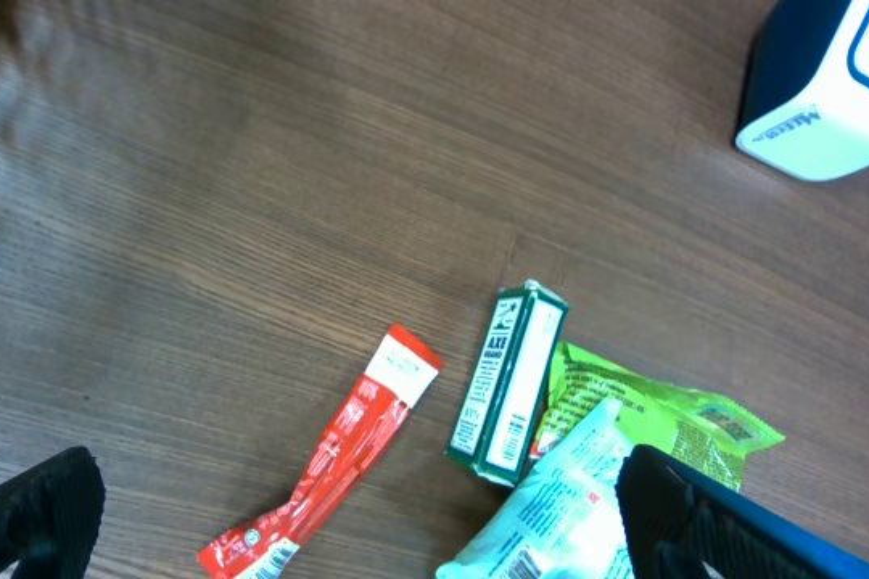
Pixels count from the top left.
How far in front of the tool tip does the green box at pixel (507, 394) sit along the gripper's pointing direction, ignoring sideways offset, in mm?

134 millimetres.

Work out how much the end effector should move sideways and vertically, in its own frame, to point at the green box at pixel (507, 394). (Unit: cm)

7.0 centimetres right; 8.4 centimetres down.

